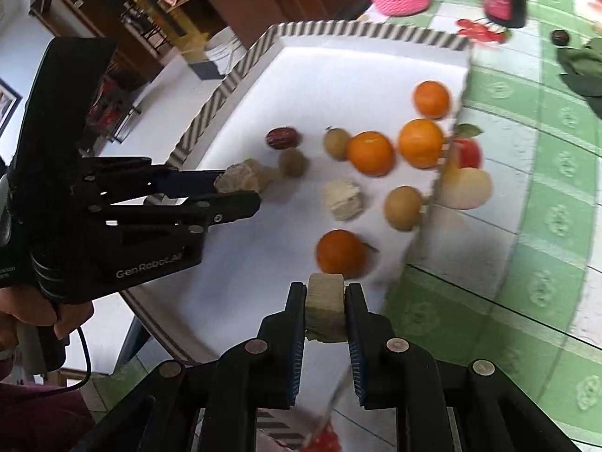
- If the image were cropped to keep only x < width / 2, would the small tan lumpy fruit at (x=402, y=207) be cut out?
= yes
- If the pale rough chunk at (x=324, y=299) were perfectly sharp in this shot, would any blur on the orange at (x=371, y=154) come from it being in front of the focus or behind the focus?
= behind the focus
